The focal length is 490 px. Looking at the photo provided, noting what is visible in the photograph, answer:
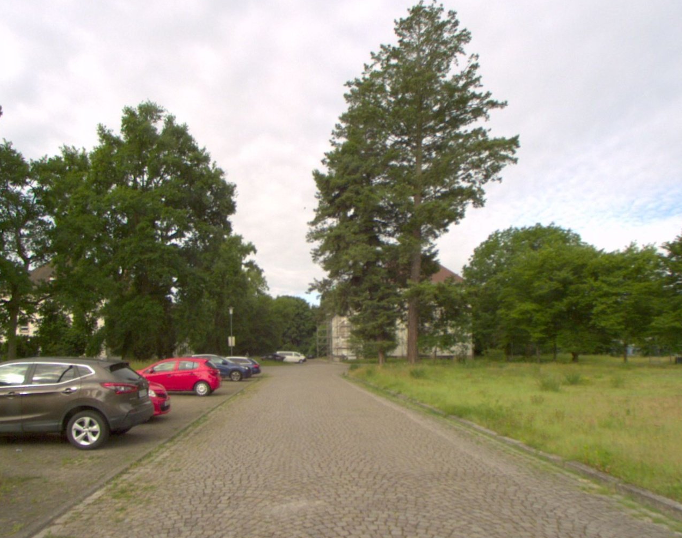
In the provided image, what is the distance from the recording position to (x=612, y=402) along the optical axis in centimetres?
1512

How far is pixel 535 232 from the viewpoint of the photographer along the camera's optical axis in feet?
213

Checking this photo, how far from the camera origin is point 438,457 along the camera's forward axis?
760 cm

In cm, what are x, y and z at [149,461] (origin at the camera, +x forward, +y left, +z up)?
(747, 321, -317)

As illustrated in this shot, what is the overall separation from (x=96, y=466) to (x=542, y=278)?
1833 inches

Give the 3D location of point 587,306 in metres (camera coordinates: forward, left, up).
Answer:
(42.81, -20.30, -3.44)

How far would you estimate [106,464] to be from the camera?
23.7 ft

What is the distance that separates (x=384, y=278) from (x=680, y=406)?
30.4m

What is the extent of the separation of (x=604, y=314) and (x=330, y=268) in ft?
76.1

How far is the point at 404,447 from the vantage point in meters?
8.34

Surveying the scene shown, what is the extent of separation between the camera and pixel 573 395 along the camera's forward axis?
17.4 metres

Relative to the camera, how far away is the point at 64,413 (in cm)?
753

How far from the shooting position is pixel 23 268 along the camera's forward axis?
33.8m

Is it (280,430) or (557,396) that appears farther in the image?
(557,396)

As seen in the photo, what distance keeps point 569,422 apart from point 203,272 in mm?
42628

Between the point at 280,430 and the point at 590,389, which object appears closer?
the point at 280,430

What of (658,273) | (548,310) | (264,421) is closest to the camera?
(264,421)

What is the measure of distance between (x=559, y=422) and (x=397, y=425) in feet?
11.1

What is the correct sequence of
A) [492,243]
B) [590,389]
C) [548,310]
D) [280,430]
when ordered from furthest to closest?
[492,243] → [548,310] → [590,389] → [280,430]

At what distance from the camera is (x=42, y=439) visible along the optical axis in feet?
24.4

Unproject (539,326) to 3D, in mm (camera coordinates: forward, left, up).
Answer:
(47250, -18320, -5619)

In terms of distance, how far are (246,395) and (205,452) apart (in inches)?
464

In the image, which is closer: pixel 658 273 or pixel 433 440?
pixel 433 440
